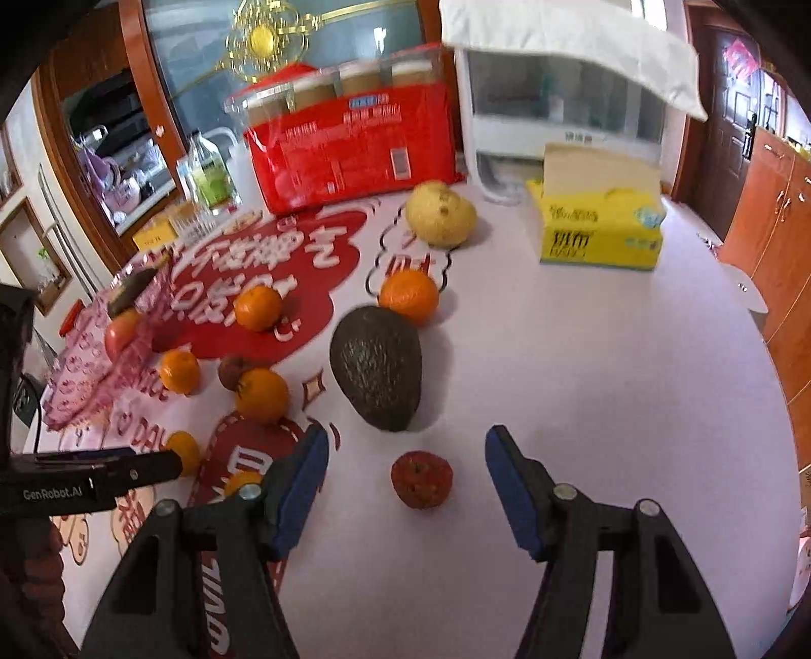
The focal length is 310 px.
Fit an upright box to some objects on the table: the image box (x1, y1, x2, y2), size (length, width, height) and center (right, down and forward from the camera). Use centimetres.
- brown round fruit: [391, 451, 453, 509], [3.1, 2.8, 2.6], [0.9, 8.0, 14.9] cm
- dark green avocado: [329, 306, 422, 432], [5.9, 5.7, 5.1], [-1.6, 2.8, 18.3] cm
- orange fruit: [235, 368, 289, 424], [3.5, 3.1, 3.4], [-9.5, 4.8, 19.3] cm

